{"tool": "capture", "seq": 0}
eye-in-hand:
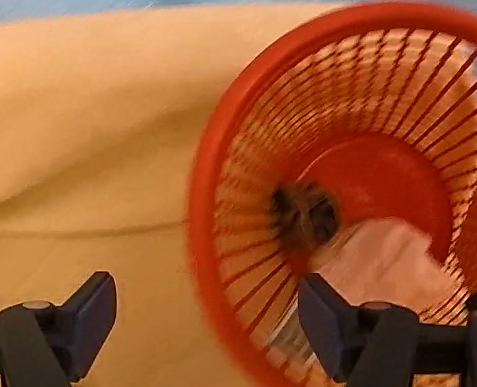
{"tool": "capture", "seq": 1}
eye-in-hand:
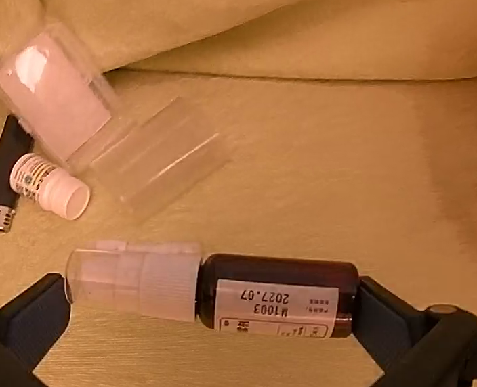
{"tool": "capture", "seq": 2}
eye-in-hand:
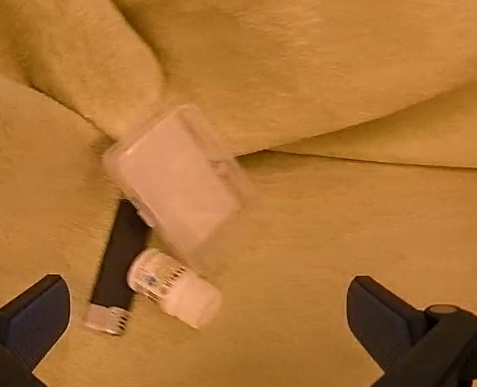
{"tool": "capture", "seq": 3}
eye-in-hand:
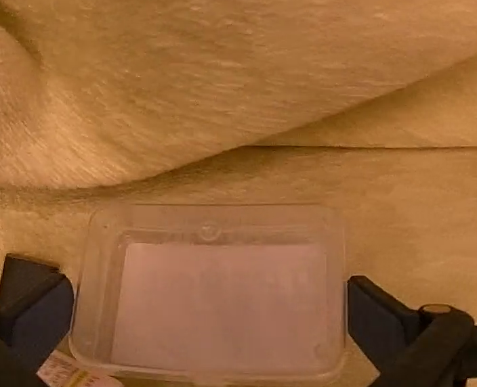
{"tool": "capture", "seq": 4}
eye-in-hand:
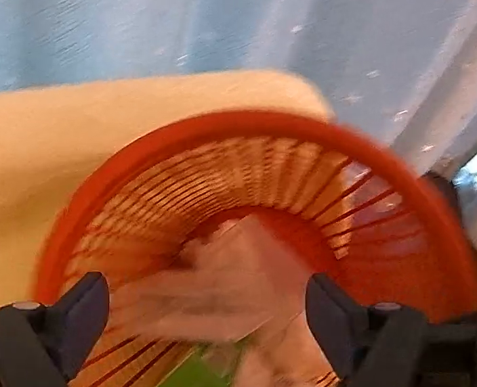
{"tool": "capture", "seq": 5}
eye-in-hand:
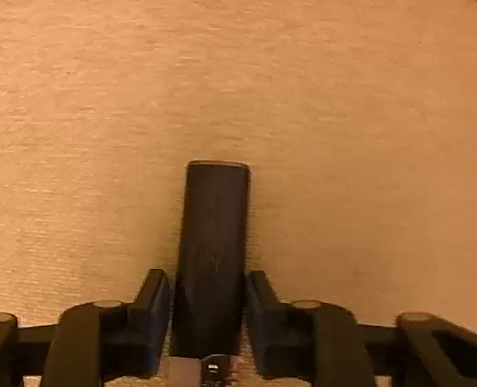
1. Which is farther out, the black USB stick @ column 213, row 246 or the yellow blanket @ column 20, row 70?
The yellow blanket.
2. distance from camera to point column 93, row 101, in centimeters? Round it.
About 17 cm.
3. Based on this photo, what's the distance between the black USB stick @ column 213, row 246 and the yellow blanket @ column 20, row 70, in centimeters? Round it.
About 10 cm.
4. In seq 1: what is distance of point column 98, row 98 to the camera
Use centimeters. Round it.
About 29 cm.
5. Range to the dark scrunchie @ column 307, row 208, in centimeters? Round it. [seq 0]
About 36 cm.
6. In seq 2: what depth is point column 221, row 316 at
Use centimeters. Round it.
About 27 cm.
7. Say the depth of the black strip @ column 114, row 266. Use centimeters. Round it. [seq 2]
About 28 cm.
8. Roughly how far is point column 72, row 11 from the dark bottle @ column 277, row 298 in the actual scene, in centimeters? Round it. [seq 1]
About 21 cm.
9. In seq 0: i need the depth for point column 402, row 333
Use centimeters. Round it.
About 9 cm.
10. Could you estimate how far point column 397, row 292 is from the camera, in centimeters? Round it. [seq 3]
About 18 cm.
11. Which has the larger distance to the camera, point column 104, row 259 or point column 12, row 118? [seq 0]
Point column 104, row 259.
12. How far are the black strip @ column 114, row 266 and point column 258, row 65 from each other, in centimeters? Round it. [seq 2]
About 13 cm.
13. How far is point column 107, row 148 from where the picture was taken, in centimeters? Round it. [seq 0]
About 34 cm.
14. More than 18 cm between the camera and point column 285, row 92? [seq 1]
Yep.
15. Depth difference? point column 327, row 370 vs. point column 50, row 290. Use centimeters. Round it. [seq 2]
About 13 cm.
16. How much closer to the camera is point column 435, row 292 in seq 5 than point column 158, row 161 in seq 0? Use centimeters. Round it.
20 cm.
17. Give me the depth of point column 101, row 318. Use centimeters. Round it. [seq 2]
About 26 cm.
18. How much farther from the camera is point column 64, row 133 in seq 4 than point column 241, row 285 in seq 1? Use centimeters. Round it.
14 cm.
